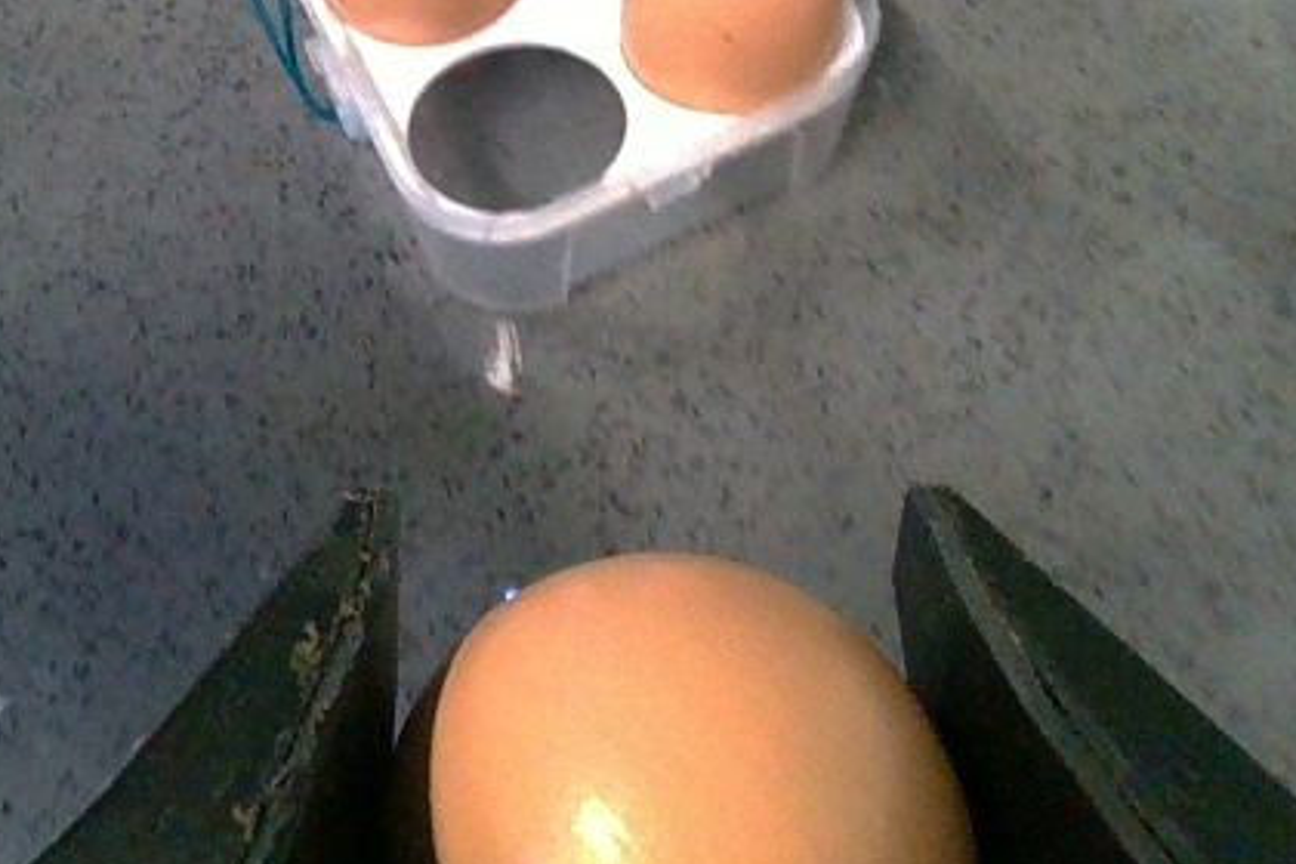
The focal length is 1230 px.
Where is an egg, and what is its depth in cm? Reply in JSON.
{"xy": [668, 772], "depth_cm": 7.5}
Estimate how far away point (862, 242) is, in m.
0.251
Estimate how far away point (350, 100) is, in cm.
24.6
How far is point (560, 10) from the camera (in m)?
0.252
